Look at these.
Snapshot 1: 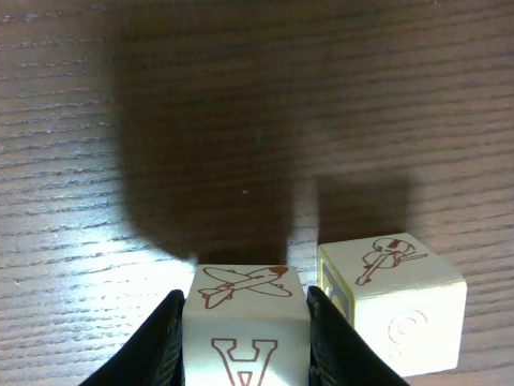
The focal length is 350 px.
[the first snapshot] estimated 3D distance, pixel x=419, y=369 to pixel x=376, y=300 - 1 inch
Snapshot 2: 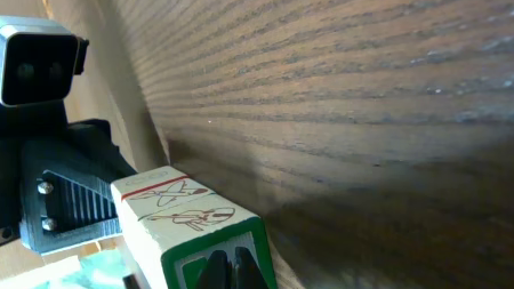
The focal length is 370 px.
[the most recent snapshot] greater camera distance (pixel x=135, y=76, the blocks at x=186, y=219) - pixel x=135, y=76
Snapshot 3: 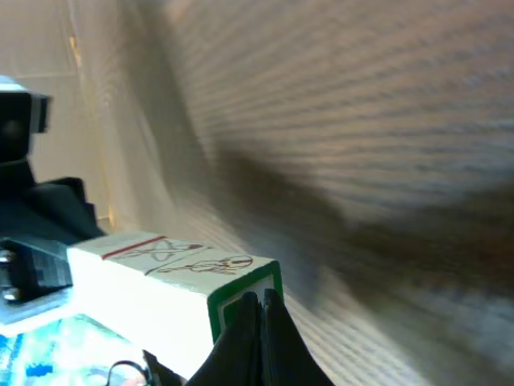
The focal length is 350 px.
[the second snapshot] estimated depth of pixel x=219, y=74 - 4 inches
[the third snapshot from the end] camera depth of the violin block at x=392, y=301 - 4 inches
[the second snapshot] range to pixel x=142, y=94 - 8 inches
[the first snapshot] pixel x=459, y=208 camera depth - 5 inches
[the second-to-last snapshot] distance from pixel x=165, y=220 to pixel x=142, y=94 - 4 inches
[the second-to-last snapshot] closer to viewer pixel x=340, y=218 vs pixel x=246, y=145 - pixel x=340, y=218
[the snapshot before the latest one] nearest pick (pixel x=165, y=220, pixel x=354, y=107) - pixel x=354, y=107
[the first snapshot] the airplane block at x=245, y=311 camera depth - 3 inches
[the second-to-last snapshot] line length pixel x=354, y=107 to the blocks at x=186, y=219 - 3 inches
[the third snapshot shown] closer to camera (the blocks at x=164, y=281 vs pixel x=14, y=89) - the blocks at x=164, y=281
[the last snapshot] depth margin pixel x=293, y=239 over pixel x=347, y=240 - 1 inch
